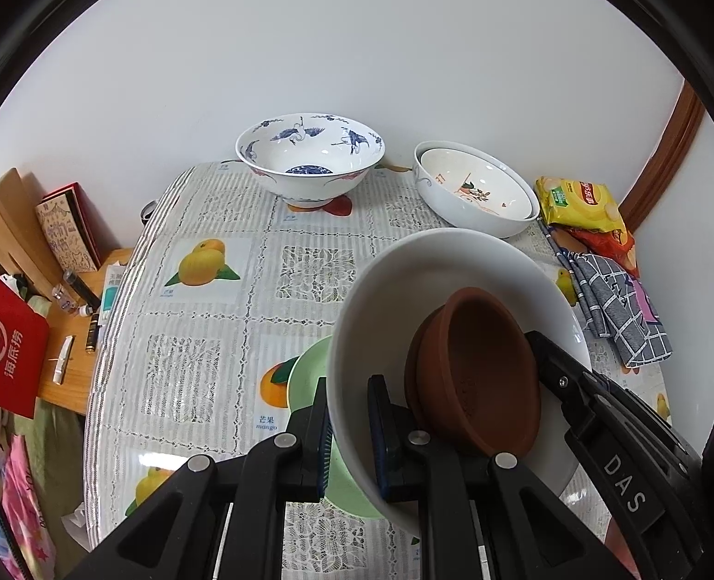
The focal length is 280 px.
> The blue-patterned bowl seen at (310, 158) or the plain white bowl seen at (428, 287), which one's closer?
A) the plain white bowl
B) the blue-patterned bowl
A
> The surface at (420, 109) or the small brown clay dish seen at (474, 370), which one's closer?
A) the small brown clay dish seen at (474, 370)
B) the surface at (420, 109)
A
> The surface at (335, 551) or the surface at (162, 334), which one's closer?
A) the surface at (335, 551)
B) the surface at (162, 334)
A
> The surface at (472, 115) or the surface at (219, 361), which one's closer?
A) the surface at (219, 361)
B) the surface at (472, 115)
A
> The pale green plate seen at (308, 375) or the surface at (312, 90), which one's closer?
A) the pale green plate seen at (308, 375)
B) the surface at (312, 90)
A
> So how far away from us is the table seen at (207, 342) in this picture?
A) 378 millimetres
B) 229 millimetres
B
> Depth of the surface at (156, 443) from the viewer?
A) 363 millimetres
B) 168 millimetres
B
